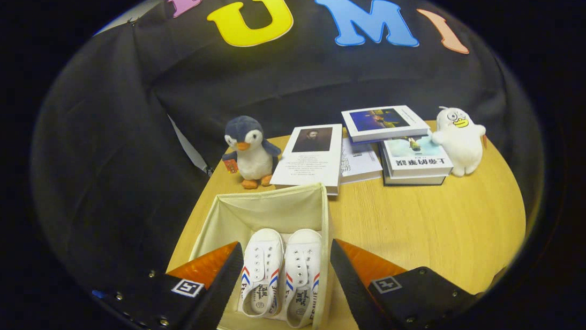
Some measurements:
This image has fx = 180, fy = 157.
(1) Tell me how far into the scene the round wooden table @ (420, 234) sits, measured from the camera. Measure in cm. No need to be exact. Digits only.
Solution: 28
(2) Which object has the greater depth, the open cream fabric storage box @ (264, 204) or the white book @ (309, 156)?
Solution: white book
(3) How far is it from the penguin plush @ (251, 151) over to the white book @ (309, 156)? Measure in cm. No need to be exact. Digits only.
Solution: 16
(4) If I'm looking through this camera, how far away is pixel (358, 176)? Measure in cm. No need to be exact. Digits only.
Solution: 44
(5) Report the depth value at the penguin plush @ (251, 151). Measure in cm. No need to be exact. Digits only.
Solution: 48
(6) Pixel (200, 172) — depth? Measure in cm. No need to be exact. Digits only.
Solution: 108
